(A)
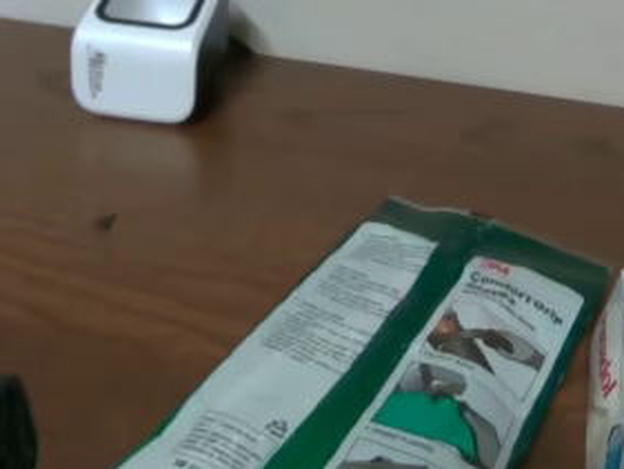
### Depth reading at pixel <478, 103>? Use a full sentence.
Pixel <478, 103> lies at roughly 57.1 centimetres from the camera.

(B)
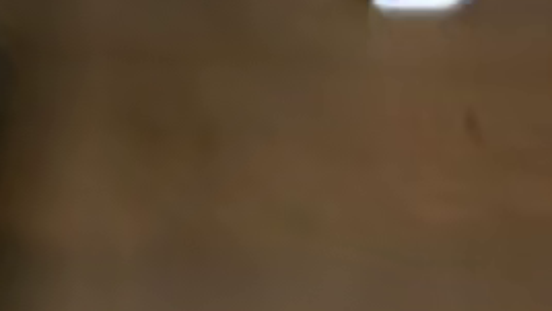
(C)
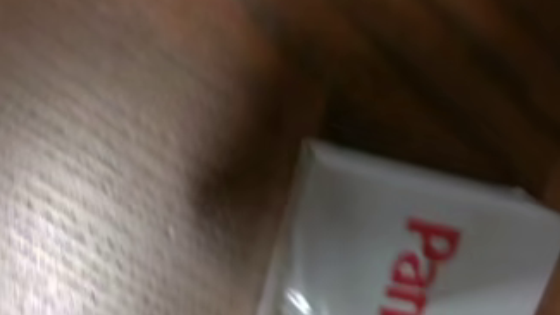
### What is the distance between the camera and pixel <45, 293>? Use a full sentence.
The estimated depth of pixel <45, 293> from the camera is 13.5 centimetres.

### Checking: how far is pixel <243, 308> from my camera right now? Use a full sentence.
Pixel <243, 308> appears at a camera distance of 13.8 centimetres.

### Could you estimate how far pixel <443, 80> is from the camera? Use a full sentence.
Seen from the camera, pixel <443, 80> lies at a depth of 12.8 centimetres.

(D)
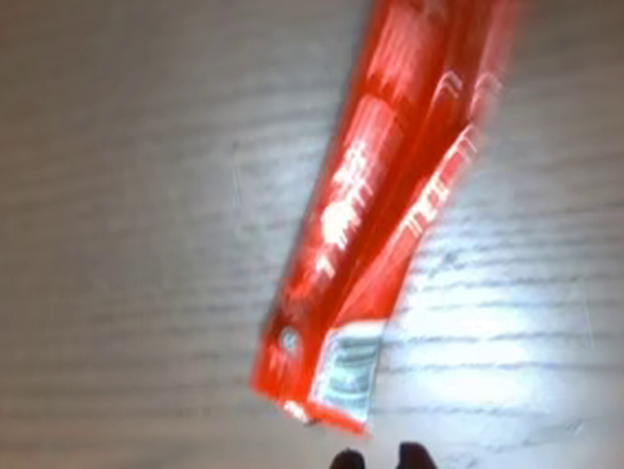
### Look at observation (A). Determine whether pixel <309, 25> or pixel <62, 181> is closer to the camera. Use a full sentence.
Checking pixel <309, 25> against pixel <62, 181>, the one with less depth is pixel <62, 181>.

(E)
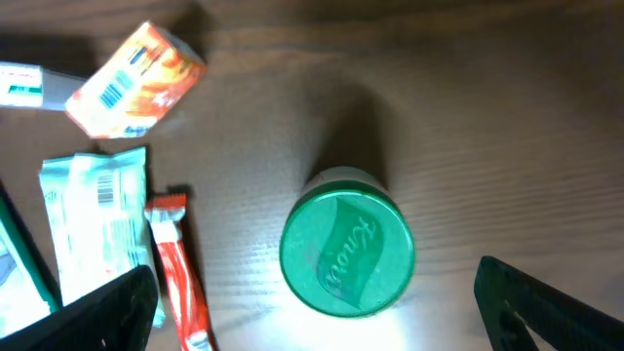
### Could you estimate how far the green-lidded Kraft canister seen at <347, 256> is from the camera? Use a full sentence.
As far as I can tell, the green-lidded Kraft canister seen at <347, 256> is 15.0 centimetres from the camera.

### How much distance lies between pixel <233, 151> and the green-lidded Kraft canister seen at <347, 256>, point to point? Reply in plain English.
Straight-line distance, pixel <233, 151> to the green-lidded Kraft canister seen at <347, 256>: 12.5 centimetres.

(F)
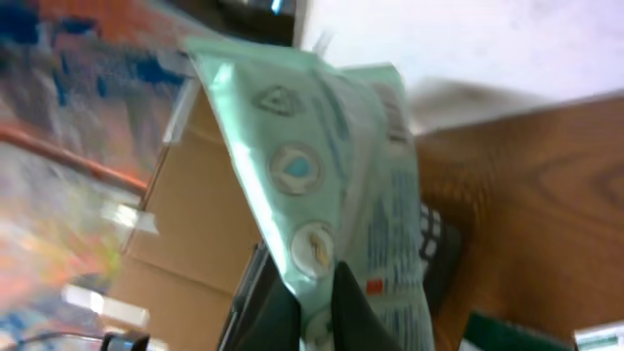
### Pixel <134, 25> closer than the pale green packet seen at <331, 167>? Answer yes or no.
no

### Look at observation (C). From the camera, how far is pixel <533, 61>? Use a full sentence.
Seen from the camera, pixel <533, 61> lies at a depth of 12.8 centimetres.

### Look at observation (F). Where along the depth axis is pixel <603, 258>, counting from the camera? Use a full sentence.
The scene depth at pixel <603, 258> is 28.3 centimetres.

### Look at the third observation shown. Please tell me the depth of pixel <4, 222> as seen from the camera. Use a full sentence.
The scene depth at pixel <4, 222> is 13.0 centimetres.

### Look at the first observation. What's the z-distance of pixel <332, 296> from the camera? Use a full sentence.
The estimated depth of pixel <332, 296> from the camera is 36.3 centimetres.

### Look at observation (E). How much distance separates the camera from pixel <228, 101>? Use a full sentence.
From the lens, pixel <228, 101> is about 23.0 centimetres away.

